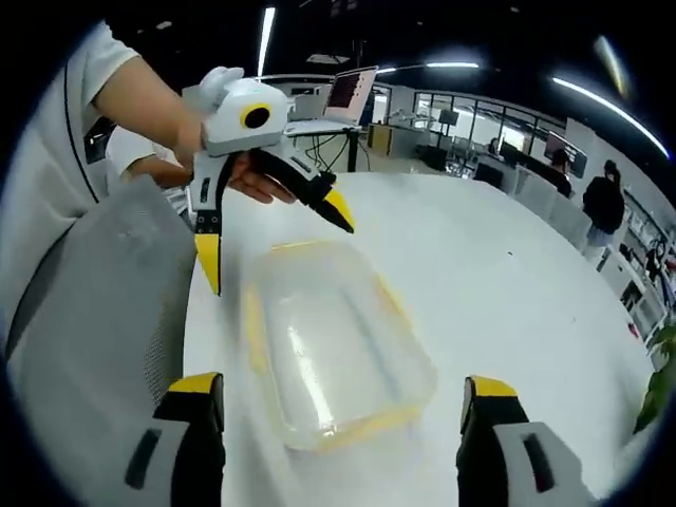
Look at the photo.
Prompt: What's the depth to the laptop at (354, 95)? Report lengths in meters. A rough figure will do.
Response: 0.60 meters

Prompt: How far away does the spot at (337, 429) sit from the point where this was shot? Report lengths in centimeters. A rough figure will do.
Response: 15 centimeters

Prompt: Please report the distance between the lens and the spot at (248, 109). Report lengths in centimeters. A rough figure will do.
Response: 14 centimeters

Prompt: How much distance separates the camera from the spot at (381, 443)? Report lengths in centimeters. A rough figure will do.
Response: 14 centimeters

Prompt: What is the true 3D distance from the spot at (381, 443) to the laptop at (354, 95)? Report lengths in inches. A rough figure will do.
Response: 35 inches

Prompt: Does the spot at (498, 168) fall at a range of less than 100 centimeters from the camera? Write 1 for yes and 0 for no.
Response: 0

